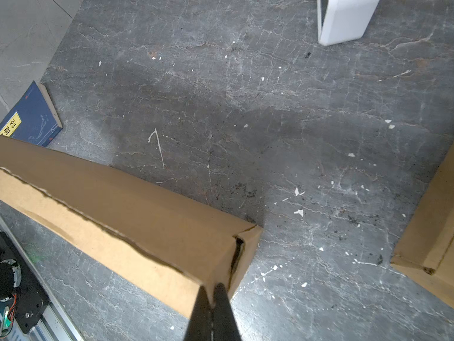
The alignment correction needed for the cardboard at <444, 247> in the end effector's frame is 196 mm right and 36 mm down.
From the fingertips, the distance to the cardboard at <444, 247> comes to 208 mm.
